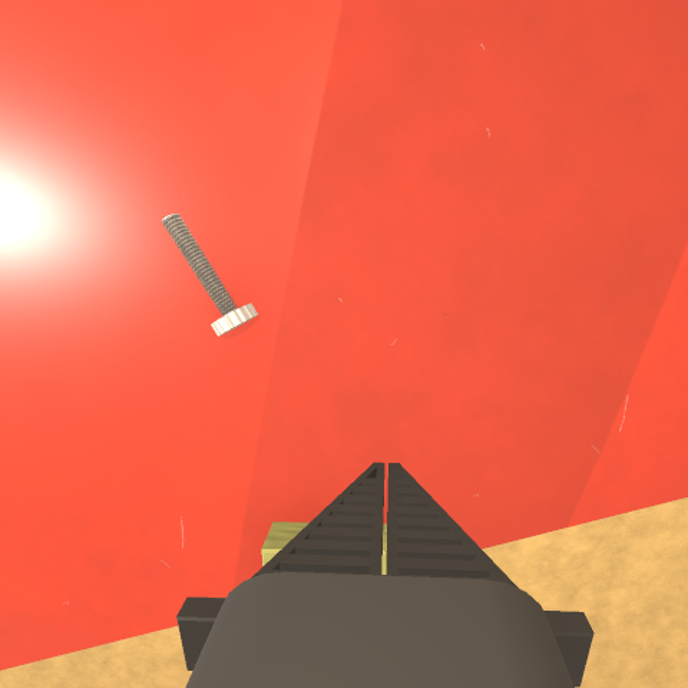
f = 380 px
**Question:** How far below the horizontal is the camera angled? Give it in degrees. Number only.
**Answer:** 76

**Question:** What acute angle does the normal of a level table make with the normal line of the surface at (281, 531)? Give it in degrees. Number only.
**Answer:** 90

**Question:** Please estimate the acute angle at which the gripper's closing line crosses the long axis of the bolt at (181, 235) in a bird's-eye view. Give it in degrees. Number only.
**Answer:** 60

